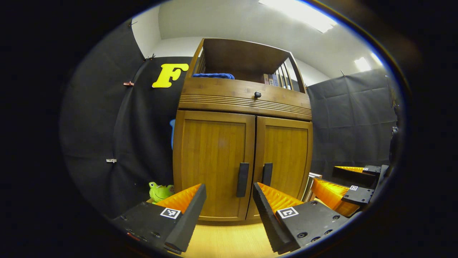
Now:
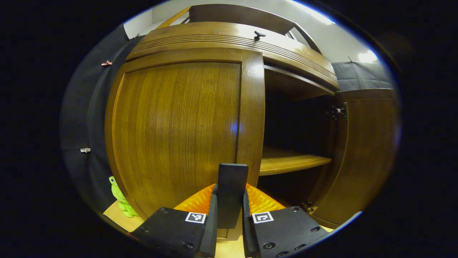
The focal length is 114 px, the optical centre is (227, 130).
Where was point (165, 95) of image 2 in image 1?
[216, 136]
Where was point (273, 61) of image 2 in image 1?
[265, 114]
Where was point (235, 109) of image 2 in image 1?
[245, 142]
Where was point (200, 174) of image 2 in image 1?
[230, 168]
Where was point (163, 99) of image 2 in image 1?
[215, 137]
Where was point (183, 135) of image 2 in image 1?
[225, 153]
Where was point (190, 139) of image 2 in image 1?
[227, 154]
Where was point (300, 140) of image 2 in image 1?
hidden
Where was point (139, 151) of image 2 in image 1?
[201, 160]
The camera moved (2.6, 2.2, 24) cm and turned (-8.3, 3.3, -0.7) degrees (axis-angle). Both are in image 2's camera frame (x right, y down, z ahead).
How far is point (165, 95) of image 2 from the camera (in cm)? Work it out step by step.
Same point in image 1: (216, 136)
Lens distortion: too large to triangulate
Estimated depth ≈ 13.8 cm
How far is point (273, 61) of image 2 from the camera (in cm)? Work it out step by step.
Same point in image 1: (265, 114)
Lens distortion: too large to triangulate
Estimated depth ≈ 16.8 cm
